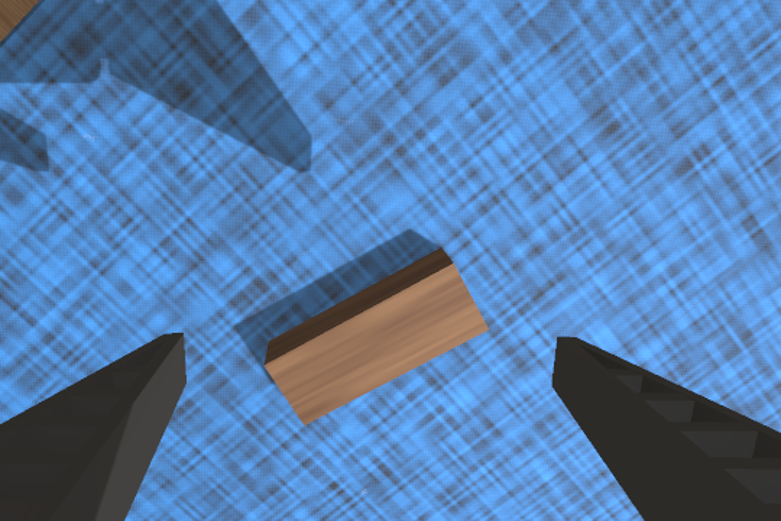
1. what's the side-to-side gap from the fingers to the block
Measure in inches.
right by 0.3 in
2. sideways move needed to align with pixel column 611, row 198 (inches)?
right by 3.9 in
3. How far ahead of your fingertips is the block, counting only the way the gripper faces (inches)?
approx. 3.0 in
